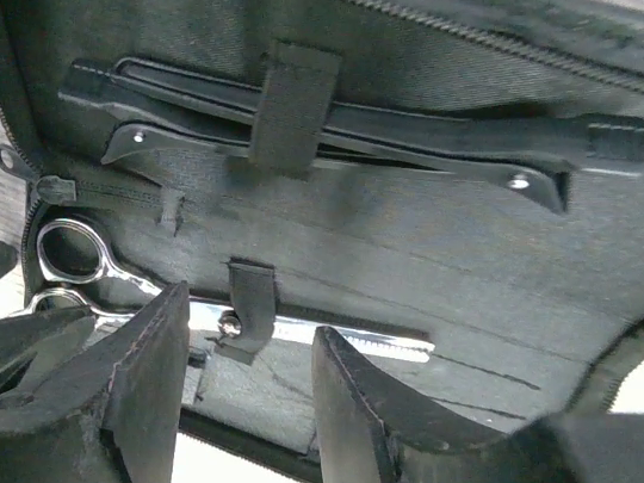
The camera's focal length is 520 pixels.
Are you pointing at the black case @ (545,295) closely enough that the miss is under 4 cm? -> No
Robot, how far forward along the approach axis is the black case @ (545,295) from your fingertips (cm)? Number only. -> 2
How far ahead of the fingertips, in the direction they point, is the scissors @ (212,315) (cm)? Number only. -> 3
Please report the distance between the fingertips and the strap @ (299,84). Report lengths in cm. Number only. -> 7
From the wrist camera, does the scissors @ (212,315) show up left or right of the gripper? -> left
